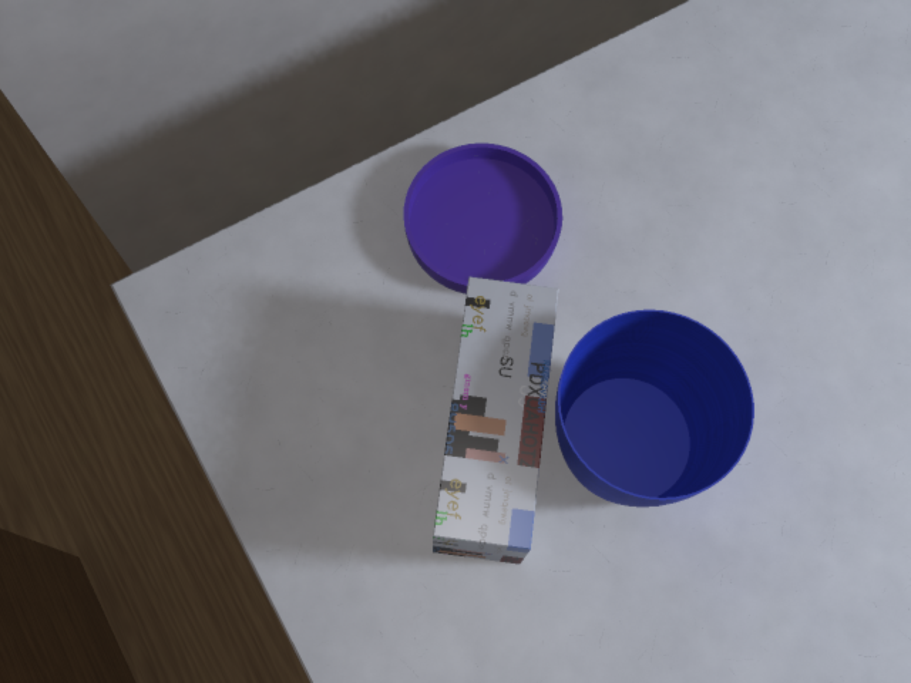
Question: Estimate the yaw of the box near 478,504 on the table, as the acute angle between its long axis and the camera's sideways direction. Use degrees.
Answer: 82

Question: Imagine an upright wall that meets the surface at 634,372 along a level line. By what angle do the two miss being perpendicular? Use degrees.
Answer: 76

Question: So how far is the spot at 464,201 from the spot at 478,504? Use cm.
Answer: 29

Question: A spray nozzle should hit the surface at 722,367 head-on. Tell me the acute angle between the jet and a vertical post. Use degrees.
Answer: 86

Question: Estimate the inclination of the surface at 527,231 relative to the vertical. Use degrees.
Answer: 90

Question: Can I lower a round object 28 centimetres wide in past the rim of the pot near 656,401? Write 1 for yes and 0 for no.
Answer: 0

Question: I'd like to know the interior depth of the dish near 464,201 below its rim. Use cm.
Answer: 2

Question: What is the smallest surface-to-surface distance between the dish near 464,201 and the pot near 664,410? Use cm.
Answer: 10

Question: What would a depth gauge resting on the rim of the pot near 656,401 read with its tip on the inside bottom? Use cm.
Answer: 11

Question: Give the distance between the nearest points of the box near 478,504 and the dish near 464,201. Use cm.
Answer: 2

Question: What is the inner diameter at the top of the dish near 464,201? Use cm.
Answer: 13

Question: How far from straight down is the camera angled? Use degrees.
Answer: 19

